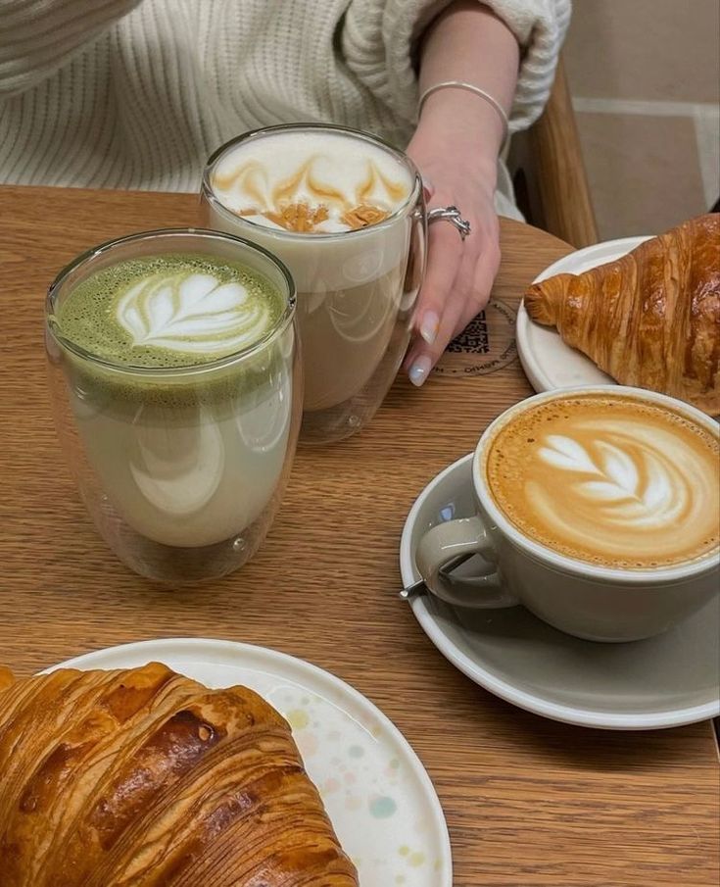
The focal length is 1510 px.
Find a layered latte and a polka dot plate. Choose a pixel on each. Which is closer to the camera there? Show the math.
Layered latte: at (327, 253), depth: about 54.0 cm
Polka dot plate: at (329, 753), depth: about 47.5 cm
Depths: 47.5 < 54.0
Closer to the camera: polka dot plate
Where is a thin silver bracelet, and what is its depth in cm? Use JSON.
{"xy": [477, 92], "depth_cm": 75.0}
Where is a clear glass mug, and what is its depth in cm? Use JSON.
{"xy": [180, 425], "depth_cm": 48.6}
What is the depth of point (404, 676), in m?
0.51
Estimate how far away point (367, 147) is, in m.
0.59
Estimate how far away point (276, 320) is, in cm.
49.8
